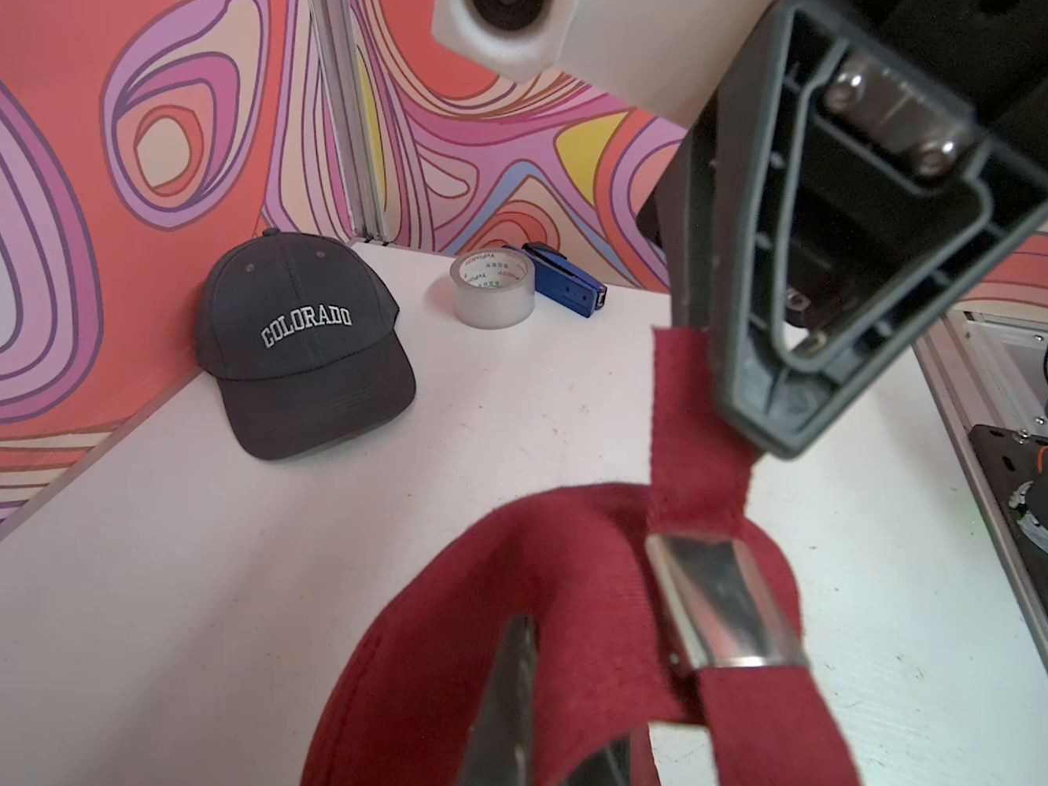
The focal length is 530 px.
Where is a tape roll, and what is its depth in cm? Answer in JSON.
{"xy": [493, 275], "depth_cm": 63.2}
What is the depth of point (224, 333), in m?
0.481
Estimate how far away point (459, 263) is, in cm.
61.4
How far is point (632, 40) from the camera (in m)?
0.143
